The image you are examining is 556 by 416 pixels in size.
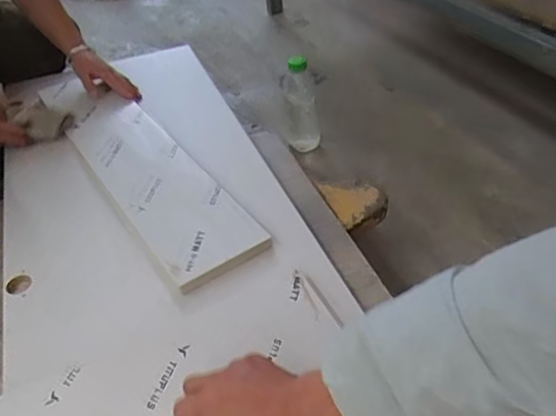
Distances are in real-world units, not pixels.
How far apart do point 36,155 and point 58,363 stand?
45.8 cm

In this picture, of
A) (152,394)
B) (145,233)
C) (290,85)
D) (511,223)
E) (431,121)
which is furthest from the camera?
(431,121)

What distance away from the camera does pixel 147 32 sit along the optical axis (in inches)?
65.60

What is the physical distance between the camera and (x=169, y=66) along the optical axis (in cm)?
115.4

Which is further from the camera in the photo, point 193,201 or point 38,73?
point 38,73

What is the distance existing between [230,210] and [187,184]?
0.09 meters

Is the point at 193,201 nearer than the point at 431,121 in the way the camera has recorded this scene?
Yes

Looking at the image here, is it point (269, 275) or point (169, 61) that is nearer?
point (269, 275)

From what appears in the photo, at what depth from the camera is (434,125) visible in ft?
3.96

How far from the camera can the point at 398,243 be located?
918mm

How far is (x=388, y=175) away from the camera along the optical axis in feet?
3.60

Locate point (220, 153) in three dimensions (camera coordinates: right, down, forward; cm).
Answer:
(-9.8, -9.3, 87.0)

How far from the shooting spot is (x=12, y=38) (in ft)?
3.45

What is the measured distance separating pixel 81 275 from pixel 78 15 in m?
1.39

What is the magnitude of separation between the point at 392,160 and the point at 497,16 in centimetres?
33.3

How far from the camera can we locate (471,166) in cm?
104.5

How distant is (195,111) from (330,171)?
1.070 feet

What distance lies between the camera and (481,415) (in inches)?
13.93

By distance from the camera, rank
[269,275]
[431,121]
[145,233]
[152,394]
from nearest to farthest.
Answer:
1. [152,394]
2. [269,275]
3. [145,233]
4. [431,121]

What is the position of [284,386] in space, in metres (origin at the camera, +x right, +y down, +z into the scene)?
(0.006, 0.167, 0.473)

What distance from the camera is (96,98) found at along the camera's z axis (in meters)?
1.02

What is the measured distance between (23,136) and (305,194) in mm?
528

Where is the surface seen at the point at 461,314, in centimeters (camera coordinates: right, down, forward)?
(12.6, 7.3, 34.9)
